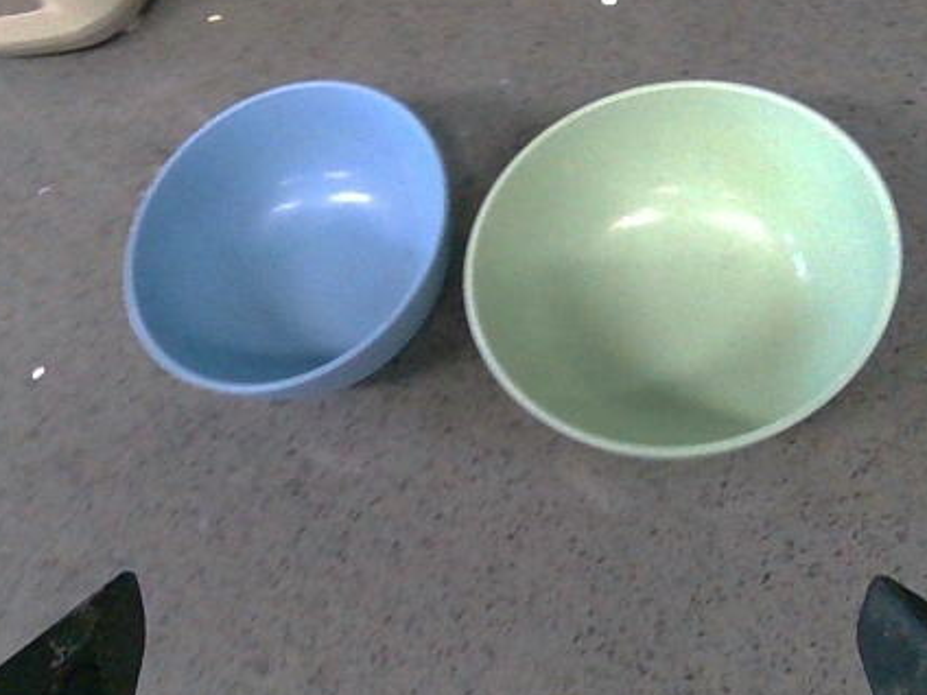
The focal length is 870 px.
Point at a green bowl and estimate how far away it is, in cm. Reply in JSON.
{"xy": [683, 280], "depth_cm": 32.6}
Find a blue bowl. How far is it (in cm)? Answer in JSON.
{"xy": [289, 237], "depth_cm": 37.9}
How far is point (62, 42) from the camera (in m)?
0.46
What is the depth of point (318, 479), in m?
0.35
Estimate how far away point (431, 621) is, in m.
0.32
